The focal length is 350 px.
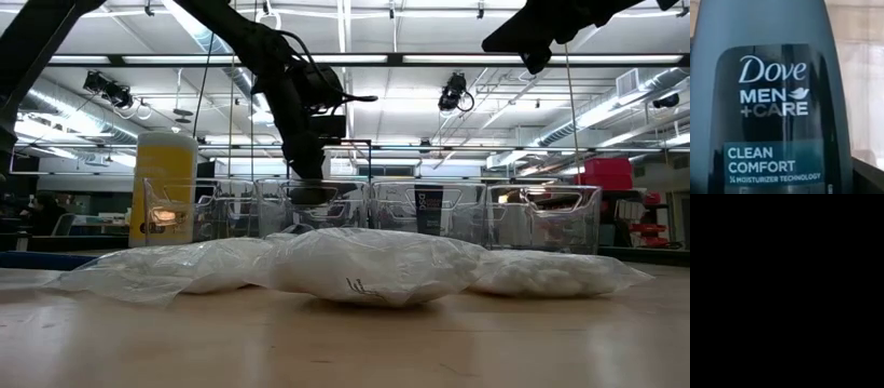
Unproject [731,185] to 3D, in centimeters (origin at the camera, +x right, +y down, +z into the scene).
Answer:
(-1.3, 2.1, 7.9)

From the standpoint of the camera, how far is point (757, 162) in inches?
3.13

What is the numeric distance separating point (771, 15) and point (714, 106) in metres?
0.025

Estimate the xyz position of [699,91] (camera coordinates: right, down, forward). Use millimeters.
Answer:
(-22, -1, 84)

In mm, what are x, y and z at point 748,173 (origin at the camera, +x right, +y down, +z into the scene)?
(-9, 18, 79)

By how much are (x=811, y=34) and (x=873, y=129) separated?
5.13 inches

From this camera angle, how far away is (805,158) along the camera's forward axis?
0.081m

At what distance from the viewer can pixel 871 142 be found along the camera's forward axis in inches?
8.02

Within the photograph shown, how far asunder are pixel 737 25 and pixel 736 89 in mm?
15

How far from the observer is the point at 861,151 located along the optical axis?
20.3cm

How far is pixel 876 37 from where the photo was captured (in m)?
0.211

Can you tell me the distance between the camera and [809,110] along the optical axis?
83 millimetres

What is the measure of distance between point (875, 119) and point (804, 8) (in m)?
0.131

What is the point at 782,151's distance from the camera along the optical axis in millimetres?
80

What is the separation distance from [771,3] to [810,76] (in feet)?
0.064

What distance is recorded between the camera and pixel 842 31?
0.692 ft

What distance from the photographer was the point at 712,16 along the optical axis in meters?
0.085
